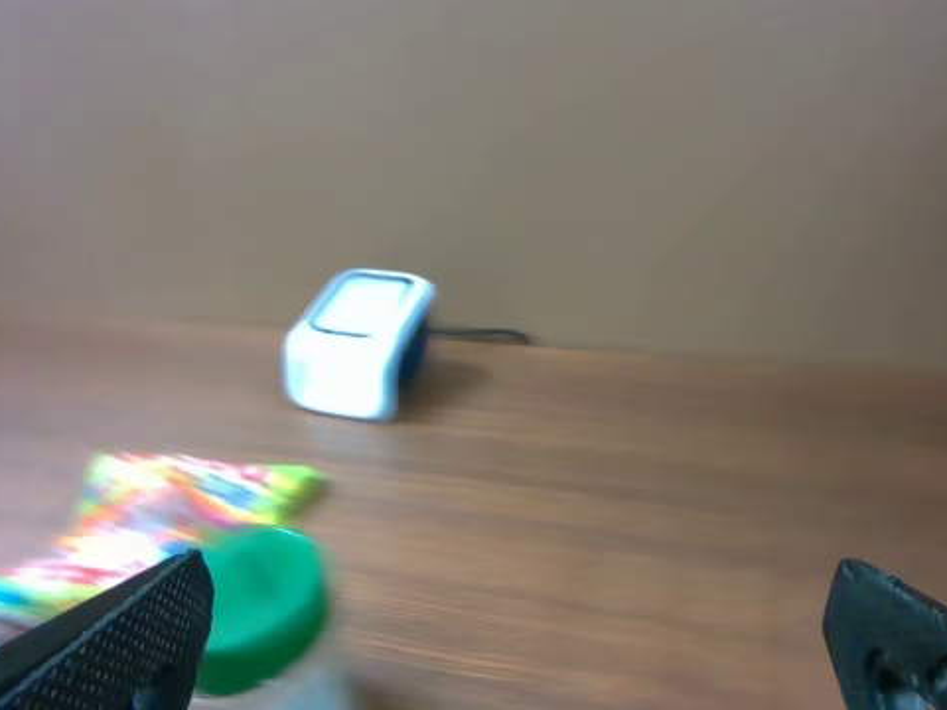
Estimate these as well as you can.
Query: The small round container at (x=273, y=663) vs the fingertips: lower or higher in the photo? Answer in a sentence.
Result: The small round container at (x=273, y=663) is lower in the photo.
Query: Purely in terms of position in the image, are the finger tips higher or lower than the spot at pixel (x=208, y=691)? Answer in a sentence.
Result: The finger tips are higher in the image.
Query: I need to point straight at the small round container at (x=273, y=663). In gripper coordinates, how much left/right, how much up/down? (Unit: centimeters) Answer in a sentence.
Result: To line the gripper up with the small round container at (x=273, y=663) in its own frame, it should move 8.6 centimeters to the left and 11.9 centimeters down.
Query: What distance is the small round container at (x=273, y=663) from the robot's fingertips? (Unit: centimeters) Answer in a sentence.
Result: Measured from the fingertips, the small round container at (x=273, y=663) is 16.9 centimeters away.
